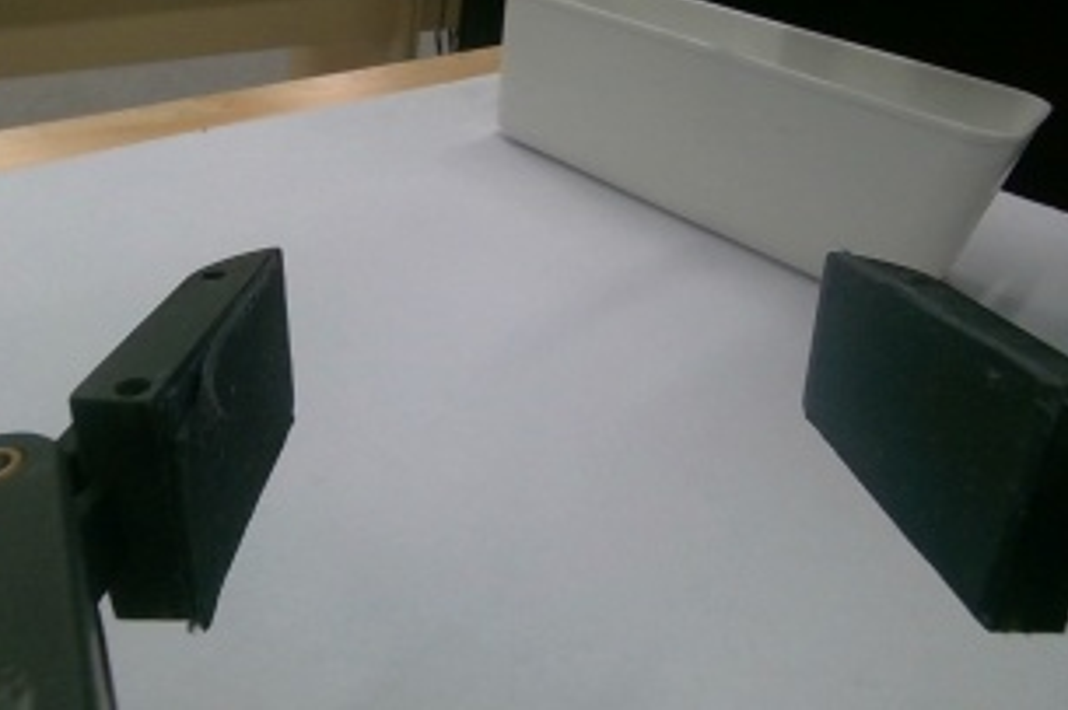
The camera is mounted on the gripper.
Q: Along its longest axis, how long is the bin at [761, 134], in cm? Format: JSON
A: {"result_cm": 26.2}
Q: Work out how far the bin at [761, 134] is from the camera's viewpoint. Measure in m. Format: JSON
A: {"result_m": 0.367}
